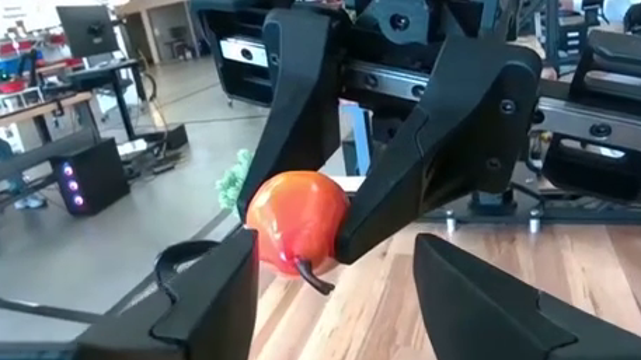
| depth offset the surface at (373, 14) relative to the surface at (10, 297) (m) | -2.32 |
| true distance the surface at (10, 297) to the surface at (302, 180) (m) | 3.03 |
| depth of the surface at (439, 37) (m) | 0.17 |
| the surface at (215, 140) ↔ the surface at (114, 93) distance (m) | 1.13 |
